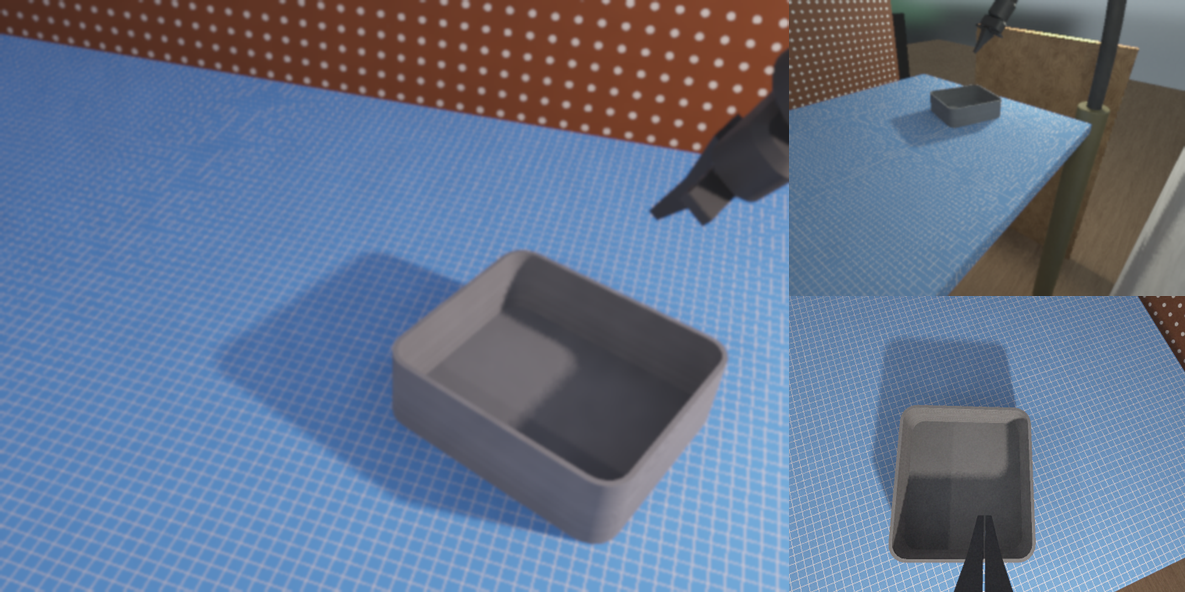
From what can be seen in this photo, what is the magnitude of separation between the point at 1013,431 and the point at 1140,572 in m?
0.217

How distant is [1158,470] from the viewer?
0.324 metres

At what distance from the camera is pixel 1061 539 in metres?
0.297

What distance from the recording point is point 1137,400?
0.344 metres

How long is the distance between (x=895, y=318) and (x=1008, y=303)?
0.163 metres

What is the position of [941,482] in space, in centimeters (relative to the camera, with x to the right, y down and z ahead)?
(-5.4, 4.6, 29.7)

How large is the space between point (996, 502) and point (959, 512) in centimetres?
4.4

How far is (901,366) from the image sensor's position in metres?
0.328

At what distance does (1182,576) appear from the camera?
120.2 cm

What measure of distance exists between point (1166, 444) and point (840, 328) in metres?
0.462

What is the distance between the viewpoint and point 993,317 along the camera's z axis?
0.356m

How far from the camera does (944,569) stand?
11.03 inches

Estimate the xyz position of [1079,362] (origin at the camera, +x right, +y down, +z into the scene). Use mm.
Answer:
(128, -115, 350)

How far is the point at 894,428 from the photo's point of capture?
31.0cm

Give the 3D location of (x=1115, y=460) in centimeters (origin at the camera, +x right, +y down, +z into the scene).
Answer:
(16.1, 2.1, 32.3)

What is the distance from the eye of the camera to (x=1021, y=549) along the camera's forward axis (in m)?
0.269
